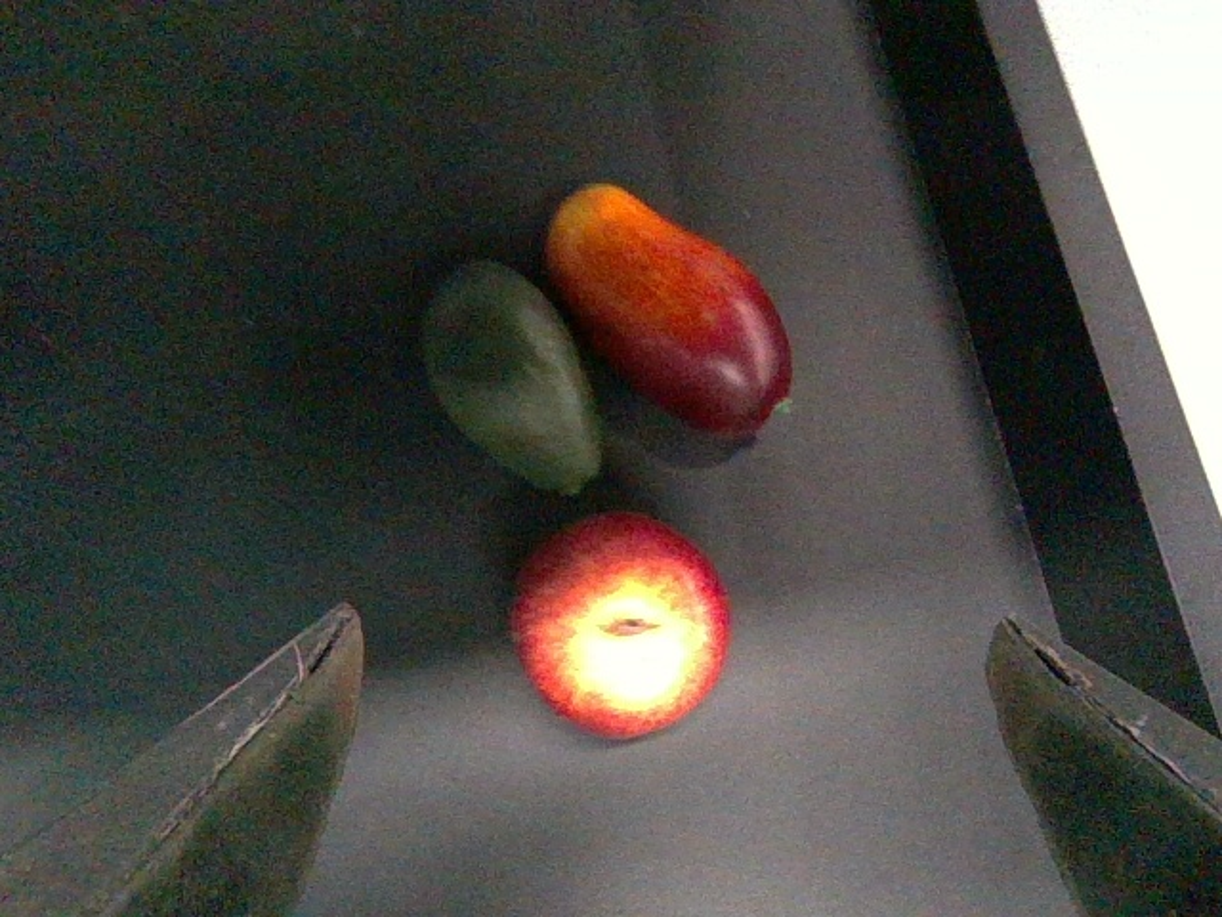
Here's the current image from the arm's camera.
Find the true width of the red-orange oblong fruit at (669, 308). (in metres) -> 0.067 metres
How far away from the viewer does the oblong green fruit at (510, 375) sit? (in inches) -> 11.6 inches
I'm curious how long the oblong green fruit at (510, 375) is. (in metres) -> 0.103 metres
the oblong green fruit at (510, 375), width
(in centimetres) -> 5.7 centimetres
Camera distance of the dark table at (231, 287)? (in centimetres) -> 33.6 centimetres
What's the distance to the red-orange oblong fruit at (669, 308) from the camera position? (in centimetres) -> 30.0 centimetres
